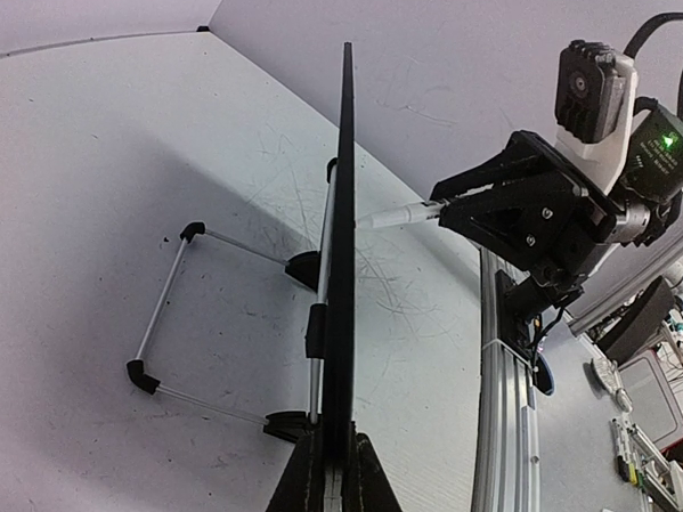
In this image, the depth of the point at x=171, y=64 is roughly 50.2 cm.
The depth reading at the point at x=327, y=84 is 70.0 cm.
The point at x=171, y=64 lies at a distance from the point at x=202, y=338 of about 44.7 cm.
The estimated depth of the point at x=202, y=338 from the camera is 27.5 cm.
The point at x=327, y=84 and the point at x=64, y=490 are 72.9 cm apart.
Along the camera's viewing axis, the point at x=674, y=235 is 60.6 cm out.
